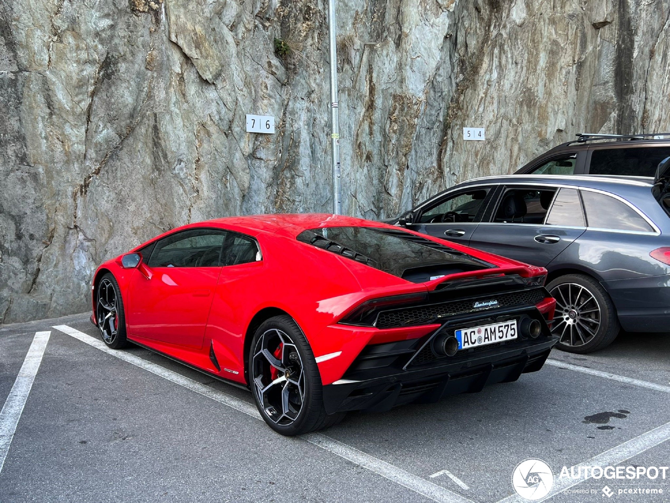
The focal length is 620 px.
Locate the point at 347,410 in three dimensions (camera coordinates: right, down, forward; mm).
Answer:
(69, 880, 3404)

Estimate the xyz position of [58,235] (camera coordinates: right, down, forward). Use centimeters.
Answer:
(-363, -21, 810)

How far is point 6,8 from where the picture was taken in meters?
7.62

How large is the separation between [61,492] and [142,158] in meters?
6.53

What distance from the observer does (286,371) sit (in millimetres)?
3682

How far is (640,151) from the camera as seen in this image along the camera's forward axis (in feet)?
23.2

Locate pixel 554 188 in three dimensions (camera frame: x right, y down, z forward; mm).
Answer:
(2129, -611, 5965)

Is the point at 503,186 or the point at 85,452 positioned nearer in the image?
the point at 85,452

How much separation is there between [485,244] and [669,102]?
41.1 ft

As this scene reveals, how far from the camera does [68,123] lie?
8141 millimetres

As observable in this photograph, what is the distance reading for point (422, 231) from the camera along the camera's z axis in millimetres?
6930

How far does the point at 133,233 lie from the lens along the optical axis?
8820mm

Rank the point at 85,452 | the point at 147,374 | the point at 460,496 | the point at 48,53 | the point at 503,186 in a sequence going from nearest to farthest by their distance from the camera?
the point at 460,496
the point at 85,452
the point at 147,374
the point at 503,186
the point at 48,53

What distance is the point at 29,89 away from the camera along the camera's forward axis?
779 cm

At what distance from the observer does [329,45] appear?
1150 centimetres

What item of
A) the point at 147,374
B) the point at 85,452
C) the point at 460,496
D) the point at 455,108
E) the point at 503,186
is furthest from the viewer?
the point at 455,108

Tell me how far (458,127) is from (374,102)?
2.51 m

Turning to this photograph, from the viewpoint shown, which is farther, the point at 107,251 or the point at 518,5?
the point at 518,5

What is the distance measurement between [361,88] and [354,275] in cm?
942

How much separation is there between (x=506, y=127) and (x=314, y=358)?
1248cm

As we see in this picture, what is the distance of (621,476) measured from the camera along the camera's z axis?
3.12 metres

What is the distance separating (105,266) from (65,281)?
264 centimetres

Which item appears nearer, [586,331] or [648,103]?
[586,331]
